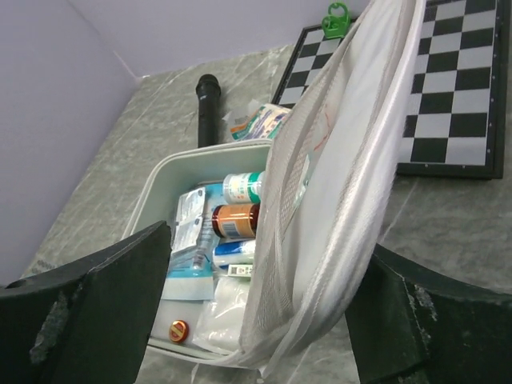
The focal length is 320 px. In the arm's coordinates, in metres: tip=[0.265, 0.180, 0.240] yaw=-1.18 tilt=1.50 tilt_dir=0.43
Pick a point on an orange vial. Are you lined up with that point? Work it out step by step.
Orange vial: pixel (234, 222)
Spot straight below the gripper: (361, 323)
Offset right in the picture ≈ -0.129 m
Offset up in the picture ≈ 0.126 m
Picture right, in the arm's axes = (cos(yaw), sin(yaw)) = (cos(-1.18), sin(-1.18)) = (0.381, -0.925)
Picture up, in the arm's axes = (-sin(yaw), cos(yaw)) = (0.925, 0.381)
Move = offset right × picture right + offset up × picture up = -0.129 × (0.381, -0.925) + 0.126 × (0.925, 0.381) = (0.067, 0.167) m
New position = tip + move = (0.265, 0.180) + (0.067, 0.167) = (0.332, 0.347) m
Distance to move = √(0.067² + 0.167²) = 0.180 m
Lined up (within 0.02 m)? 0.180 ≥ 0.02, so no
